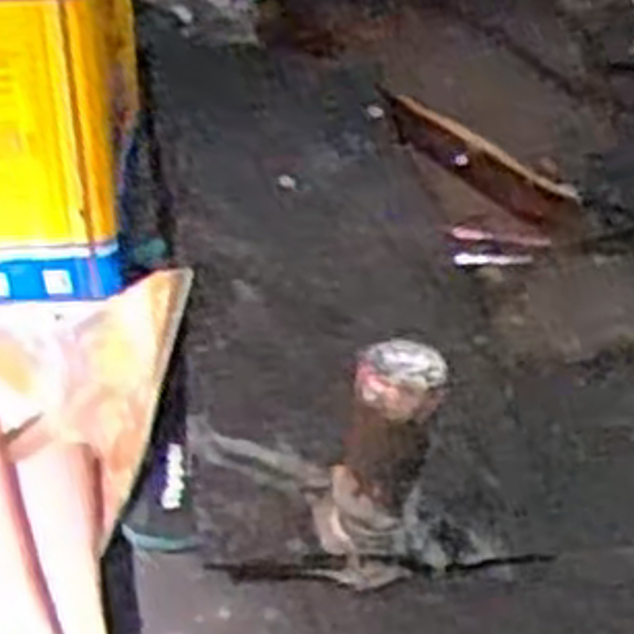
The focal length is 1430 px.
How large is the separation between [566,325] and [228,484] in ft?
1.070

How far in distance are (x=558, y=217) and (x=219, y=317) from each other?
1.163 feet

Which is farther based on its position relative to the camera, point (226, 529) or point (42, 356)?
point (42, 356)

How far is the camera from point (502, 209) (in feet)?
4.198

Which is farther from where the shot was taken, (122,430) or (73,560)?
(122,430)

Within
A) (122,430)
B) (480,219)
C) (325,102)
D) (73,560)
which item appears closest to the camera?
(73,560)

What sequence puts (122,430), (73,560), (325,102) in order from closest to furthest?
1. (73,560)
2. (122,430)
3. (325,102)

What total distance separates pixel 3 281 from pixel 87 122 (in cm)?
14.2

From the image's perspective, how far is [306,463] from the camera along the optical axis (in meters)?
1.004

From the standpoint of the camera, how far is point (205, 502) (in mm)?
987

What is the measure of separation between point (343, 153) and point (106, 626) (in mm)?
579

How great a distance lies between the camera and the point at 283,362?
1064 mm

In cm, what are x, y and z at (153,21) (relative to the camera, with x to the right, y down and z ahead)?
(-16.7, -30.2, 148.1)

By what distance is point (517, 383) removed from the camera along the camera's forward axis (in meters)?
1.097

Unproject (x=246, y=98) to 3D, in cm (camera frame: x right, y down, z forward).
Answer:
(-7.1, -22.0, 145.0)

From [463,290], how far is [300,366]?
174mm

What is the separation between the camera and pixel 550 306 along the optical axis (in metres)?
1.171

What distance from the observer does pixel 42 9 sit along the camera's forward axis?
39.97 inches

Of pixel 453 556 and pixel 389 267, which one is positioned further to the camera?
pixel 389 267

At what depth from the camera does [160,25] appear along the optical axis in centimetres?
147.5

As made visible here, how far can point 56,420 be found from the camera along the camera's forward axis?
105.8 cm

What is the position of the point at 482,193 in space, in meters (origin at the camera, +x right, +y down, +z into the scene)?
(0.149, -0.111, 1.294)

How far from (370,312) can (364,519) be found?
0.216 metres
